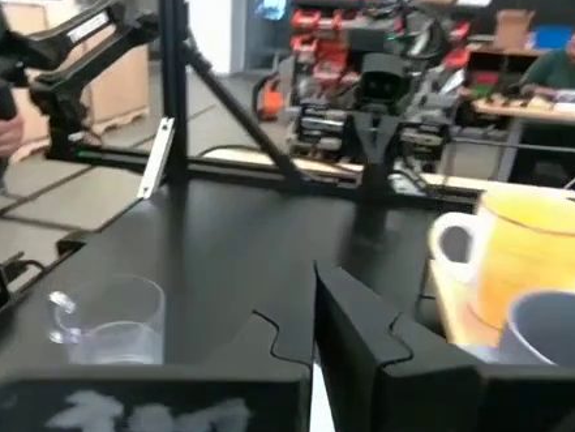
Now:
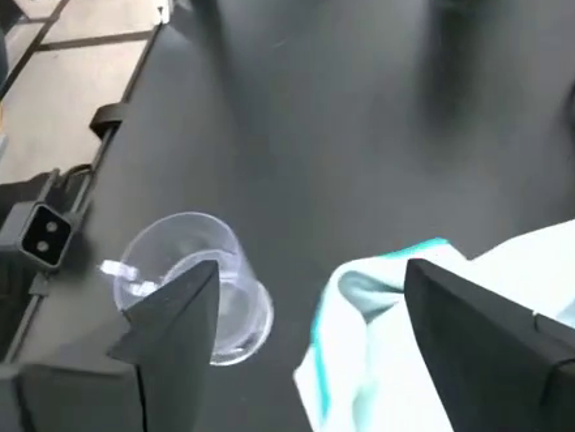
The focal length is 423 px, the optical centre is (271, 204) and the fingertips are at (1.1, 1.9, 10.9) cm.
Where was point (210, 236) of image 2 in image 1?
[143, 306]
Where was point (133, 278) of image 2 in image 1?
[70, 313]
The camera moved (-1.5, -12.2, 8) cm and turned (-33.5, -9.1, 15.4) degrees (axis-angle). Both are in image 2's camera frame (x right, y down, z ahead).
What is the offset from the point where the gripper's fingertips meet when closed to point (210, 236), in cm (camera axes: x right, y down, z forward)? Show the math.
In image 1: (143, 306)
Lens distortion: small
Corrected for the turn = (143, 306) rotated by (33.5, 9.1, -15.4) degrees = (210, 76)
Disparity in y = 76 - 236 = -160 px
Pixels from centre = 76 - 204 = -128 px
Depth = (focal length * move down - pixels from centre * move ahead) / disparity = (423 * (-12.2) - (-128) * 8) / (-160) = (-5160.6 - (-1024)) / (-160) = -4136.6 / (-160) = 25.9 cm
Right of the camera = (x - centre x) * depth / focal length = (210 - 271) * 25.9 / 423 = -3.7 cm
Down from the camera = (y - centre y) * depth / focal length = (236 - 204) * 25.9 / 423 = 2.0 cm
Offset = (right, down, depth) - fingertips = (-3.7, 2.0, 25.9) - (1.1, 1.9, 10.9) = (-4.8, 0.1, 15.0) cm
Would the fingertips close on that exact spot? no
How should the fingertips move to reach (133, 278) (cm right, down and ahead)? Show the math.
In image 1: (70, 313)
Lens distortion: small
Corrected for the turn = (70, 313) rotated by (33.5, 9.1, -15.4) degrees = (150, 101)
Disparity in y = 101 - 278 = -177 px
Pixels from centre = 101 - 204 = -103 px
Depth = (focal length * move down - pixels from centre * move ahead) / disparity = (423 * (-12.2) - (-103) * 8) / (-177) = (-5160.6 - (-824)) / (-177) = -4336.6 / (-177) = 24.5 cm
Right of the camera = (x - centre x) * depth / focal length = (133 - 271) * 24.5 / 423 = -8.0 cm
Down from the camera = (y - centre y) * depth / focal length = (278 - 204) * 24.5 / 423 = 4.3 cm
Offset = (right, down, depth) - fingertips = (-8.0, 4.3, 24.5) - (1.1, 1.9, 10.9) = (-9.1, 2.4, 13.6) cm
Would the fingertips close on that exact spot? no
